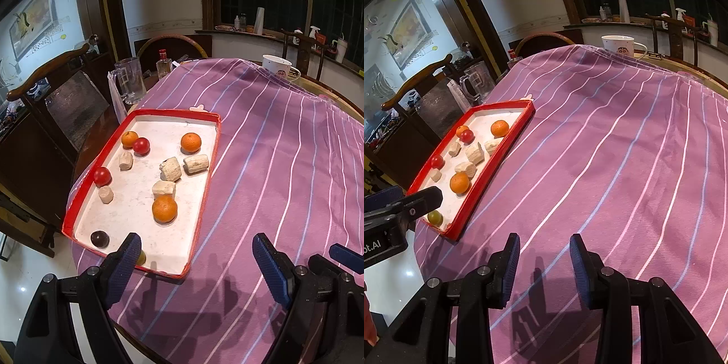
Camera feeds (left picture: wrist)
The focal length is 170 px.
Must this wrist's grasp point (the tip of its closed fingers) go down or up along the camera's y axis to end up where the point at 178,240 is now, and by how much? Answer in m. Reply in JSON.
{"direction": "down", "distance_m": 0.037}

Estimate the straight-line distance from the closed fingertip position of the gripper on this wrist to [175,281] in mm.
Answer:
108

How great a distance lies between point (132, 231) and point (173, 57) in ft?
5.715

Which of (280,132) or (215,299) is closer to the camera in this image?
(215,299)

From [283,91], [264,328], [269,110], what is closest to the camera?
[264,328]

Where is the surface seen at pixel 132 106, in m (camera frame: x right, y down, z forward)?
(-0.161, -0.240, 0.500)

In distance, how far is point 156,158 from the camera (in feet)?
1.010

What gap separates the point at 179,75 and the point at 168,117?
17.9cm

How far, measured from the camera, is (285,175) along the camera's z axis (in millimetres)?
260

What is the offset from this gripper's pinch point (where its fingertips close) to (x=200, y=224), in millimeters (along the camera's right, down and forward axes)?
(15, 19, 102)

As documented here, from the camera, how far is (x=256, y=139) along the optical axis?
31.2cm

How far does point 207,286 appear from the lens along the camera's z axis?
18.3cm

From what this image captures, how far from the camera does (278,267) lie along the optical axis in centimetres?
6.9

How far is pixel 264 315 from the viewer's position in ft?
0.483

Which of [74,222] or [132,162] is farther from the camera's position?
[132,162]

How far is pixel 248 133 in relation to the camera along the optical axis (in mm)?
323

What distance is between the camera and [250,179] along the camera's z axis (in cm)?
26.2

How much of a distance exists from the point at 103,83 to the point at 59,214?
0.978 metres

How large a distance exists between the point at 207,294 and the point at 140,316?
93mm

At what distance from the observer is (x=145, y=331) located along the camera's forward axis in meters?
0.154

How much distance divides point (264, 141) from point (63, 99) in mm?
640

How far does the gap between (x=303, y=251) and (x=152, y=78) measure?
0.757 metres

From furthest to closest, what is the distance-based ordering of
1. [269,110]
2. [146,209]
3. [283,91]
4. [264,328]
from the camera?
[283,91]
[269,110]
[146,209]
[264,328]

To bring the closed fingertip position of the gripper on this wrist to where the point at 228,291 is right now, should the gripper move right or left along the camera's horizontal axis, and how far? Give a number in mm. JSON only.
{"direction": "right", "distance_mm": 43}

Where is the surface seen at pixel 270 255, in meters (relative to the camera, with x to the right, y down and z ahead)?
(0.049, 0.041, 0.081)

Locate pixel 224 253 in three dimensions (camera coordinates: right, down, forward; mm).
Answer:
(54, 93, 204)

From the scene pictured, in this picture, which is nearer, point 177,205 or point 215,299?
point 215,299
